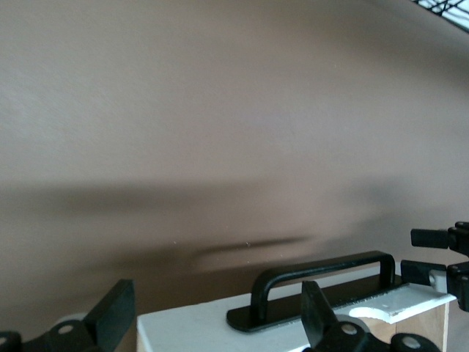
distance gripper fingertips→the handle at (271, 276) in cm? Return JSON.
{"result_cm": 8.3}
